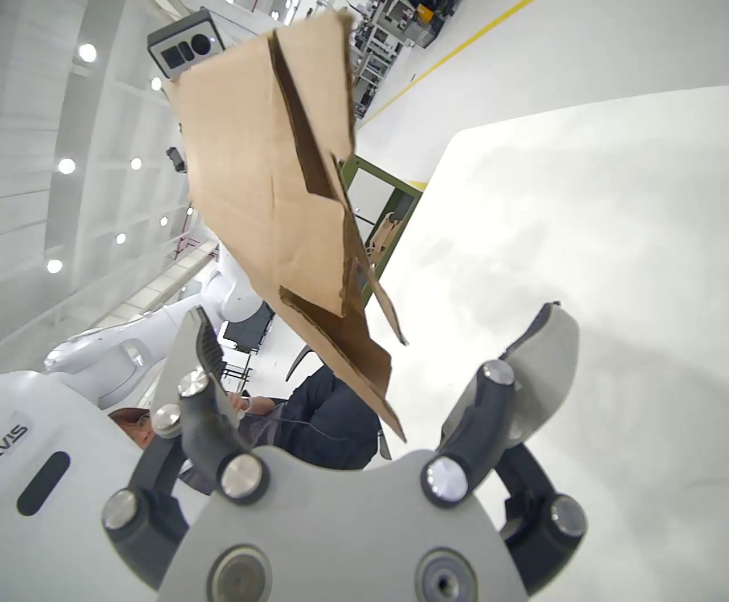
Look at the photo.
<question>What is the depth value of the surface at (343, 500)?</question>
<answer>The camera is 5.4 centimeters from the surface at (343, 500).</answer>
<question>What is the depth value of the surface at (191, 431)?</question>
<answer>The camera is 6.5 centimeters from the surface at (191, 431).</answer>
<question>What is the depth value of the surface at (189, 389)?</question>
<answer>The camera is 7.4 centimeters from the surface at (189, 389).</answer>
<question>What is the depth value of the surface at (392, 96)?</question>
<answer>The camera is 367.2 centimeters from the surface at (392, 96).</answer>
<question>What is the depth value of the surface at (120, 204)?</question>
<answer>The camera is 465.0 centimeters from the surface at (120, 204).</answer>
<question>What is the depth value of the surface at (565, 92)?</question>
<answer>The camera is 106.2 centimeters from the surface at (565, 92).</answer>
